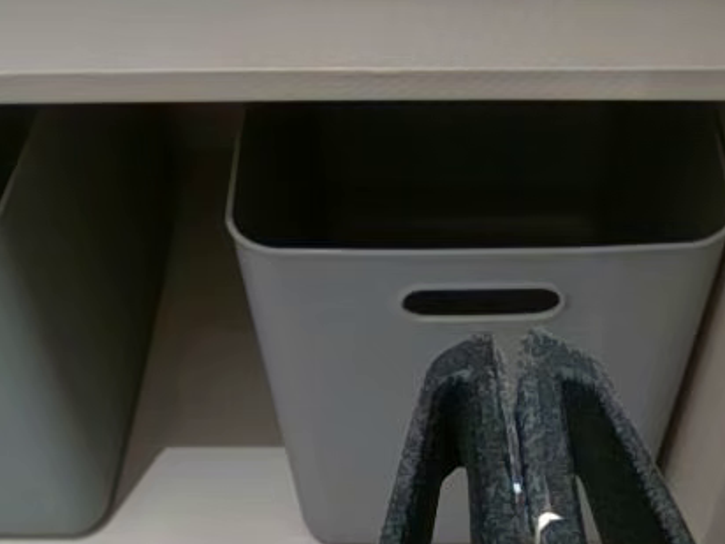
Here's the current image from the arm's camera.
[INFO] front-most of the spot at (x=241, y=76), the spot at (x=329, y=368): spot at (x=241, y=76)
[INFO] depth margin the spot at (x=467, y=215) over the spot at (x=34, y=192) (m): 0.25
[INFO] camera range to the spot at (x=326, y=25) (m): 0.51
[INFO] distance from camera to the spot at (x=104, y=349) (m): 0.79
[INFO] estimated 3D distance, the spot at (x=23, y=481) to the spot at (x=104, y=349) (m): 0.11
